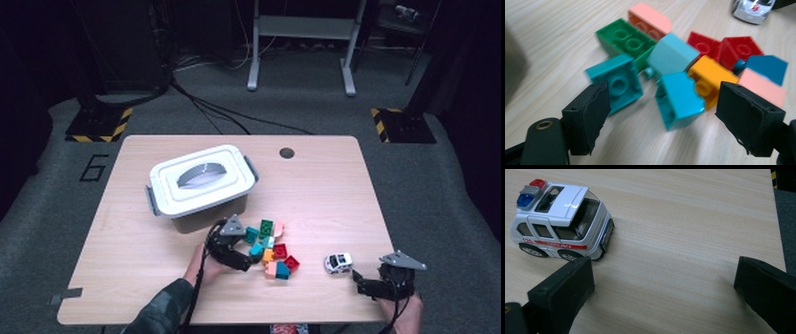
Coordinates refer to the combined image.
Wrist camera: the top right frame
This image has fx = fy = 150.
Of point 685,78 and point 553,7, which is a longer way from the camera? point 553,7
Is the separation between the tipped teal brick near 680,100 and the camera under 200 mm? yep
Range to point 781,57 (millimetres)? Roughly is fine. 177 mm
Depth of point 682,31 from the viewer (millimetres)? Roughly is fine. 181 mm
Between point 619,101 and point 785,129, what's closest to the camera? point 785,129
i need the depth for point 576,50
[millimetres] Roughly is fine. 148 mm
